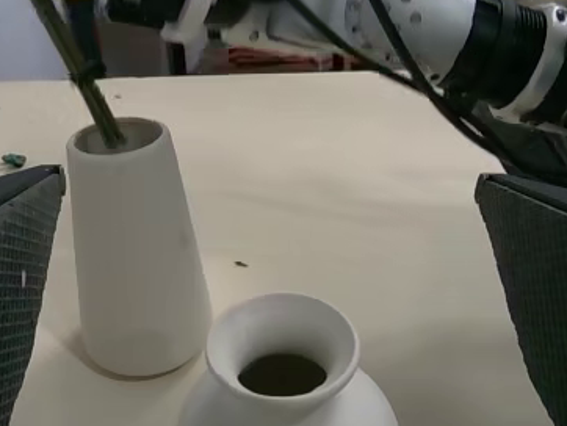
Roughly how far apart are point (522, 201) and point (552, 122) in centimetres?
29.1

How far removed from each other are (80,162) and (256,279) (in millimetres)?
170

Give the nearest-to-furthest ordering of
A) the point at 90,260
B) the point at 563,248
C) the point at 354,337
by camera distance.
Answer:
the point at 563,248 → the point at 354,337 → the point at 90,260

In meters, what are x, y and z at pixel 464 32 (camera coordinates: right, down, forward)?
(0.095, -0.096, 0.327)

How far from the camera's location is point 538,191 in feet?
0.296

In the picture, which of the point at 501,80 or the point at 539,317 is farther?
the point at 501,80

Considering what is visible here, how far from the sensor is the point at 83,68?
0.293m

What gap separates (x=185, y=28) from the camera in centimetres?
29.7

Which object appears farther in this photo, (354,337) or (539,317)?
(354,337)

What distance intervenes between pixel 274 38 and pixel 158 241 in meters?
0.129

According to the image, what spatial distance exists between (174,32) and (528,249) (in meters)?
0.246

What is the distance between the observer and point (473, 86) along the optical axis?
1.127 ft

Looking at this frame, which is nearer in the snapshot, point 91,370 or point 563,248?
point 563,248

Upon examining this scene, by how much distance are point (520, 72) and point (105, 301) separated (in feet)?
0.845

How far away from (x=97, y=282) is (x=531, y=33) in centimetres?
26.9

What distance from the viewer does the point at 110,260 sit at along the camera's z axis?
13.05 inches

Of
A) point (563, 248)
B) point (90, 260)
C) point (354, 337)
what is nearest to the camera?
point (563, 248)

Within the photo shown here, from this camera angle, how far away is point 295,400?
7.78 inches

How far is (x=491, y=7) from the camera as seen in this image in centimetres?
33.1

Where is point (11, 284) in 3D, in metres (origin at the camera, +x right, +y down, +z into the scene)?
(-0.034, 0.009, 0.077)

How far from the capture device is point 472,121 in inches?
14.17

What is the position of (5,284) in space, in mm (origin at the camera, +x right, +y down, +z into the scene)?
(-34, 9, 75)

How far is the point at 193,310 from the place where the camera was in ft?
1.182
